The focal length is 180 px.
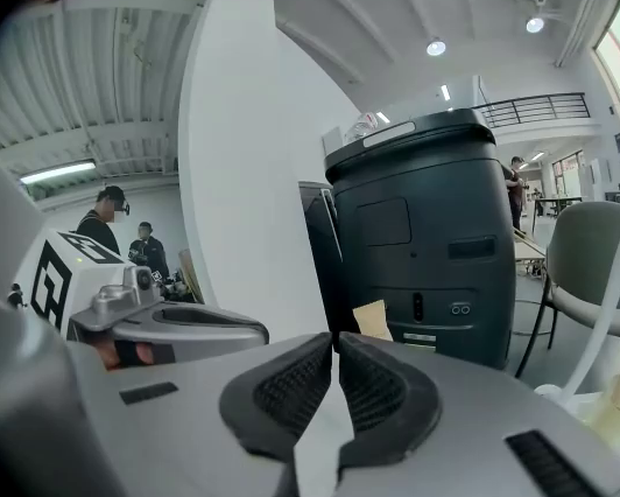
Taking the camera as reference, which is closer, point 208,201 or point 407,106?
point 208,201

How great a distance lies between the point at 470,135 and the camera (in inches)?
10.50

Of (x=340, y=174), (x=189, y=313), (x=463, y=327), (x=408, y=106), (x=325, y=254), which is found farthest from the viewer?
(x=408, y=106)

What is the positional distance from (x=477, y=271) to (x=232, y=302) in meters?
0.54

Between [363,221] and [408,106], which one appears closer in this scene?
[363,221]

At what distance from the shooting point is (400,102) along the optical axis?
3907mm

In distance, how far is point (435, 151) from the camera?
326 millimetres

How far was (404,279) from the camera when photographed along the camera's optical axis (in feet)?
1.44

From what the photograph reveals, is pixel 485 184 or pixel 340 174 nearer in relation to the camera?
pixel 485 184

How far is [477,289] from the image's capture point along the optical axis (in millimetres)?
318

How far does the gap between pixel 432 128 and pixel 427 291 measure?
0.40 m

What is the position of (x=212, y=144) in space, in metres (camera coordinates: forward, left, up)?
(0.282, 0.184, 0.188)

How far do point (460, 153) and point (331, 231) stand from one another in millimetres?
670

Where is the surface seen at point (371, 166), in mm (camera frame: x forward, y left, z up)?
(446, -167, 232)

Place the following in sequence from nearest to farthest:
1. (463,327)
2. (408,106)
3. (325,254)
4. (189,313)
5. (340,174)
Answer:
(189,313)
(463,327)
(340,174)
(325,254)
(408,106)

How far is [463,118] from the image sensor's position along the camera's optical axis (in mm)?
232

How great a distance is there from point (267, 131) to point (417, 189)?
15.17 inches

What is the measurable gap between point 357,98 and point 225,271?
6.13 m

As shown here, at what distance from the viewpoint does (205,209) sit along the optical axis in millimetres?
282

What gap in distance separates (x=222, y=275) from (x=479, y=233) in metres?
0.55

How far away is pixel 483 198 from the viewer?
0.926 feet

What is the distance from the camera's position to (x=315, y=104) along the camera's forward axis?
68.46 inches

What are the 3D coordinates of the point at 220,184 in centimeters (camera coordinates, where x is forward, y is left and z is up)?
(29.7, 16.2, 11.2)
